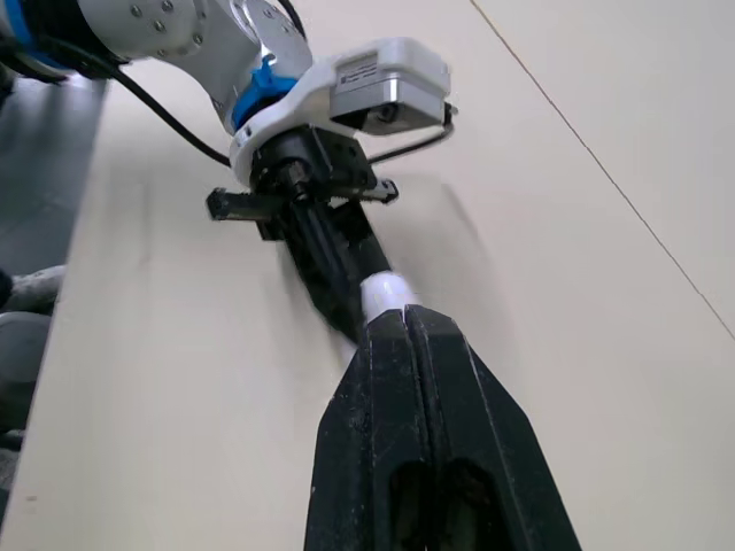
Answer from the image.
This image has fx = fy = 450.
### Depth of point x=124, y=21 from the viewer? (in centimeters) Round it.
Point x=124, y=21 sits about 21 centimeters away.

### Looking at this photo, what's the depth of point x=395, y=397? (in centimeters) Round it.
Its depth is about 7 centimeters.

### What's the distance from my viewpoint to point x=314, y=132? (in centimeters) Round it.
The camera is 21 centimeters from point x=314, y=132.

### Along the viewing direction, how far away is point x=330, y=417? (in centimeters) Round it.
Maybe 6 centimeters.

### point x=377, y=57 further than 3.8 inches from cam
Yep

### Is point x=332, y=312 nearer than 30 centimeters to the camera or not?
Yep

